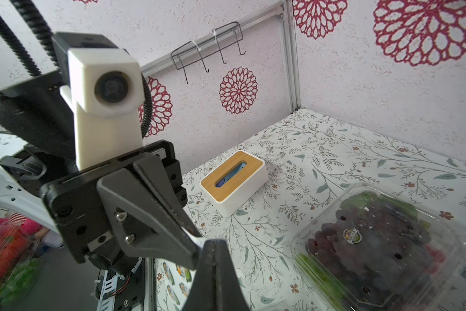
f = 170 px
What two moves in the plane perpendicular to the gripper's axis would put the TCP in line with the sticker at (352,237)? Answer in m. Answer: Right: 0.208 metres, down: 0.138 metres.
